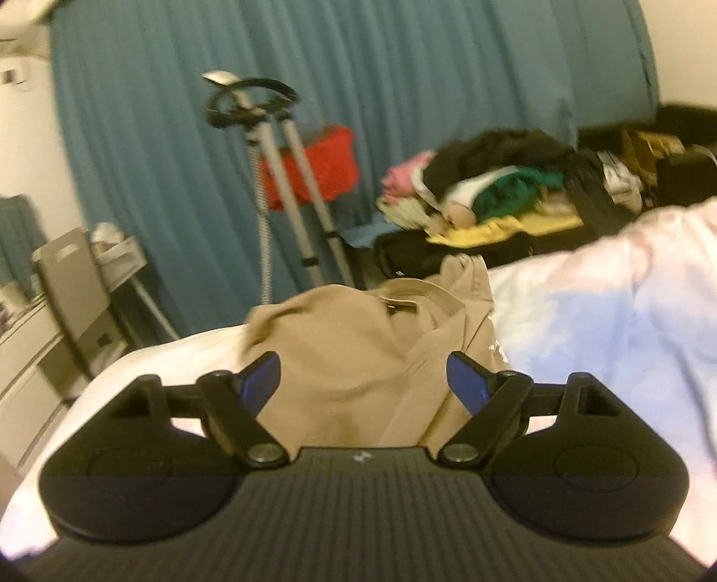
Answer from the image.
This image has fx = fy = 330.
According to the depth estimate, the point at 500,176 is 853 mm from the camera.
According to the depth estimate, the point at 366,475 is 52 mm from the camera.
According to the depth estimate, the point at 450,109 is 1191 mm from the camera.
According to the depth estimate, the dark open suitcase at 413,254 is 944 mm from the camera.
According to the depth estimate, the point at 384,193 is 1304 mm from the camera.
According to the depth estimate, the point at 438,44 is 1054 mm from the camera.
